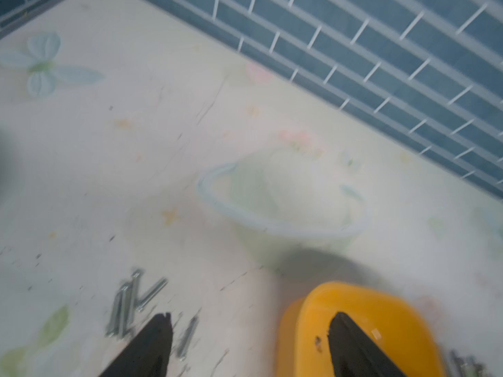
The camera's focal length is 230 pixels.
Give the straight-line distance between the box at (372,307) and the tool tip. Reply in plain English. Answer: Distance from the claw tips to the box at (372,307) is estimated at 22.4 cm.
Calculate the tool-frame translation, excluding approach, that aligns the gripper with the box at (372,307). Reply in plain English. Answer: Aligning the claw with the box at (372,307) in the end effector's frame takes 13.7 cm to the right and 14.0 cm down.
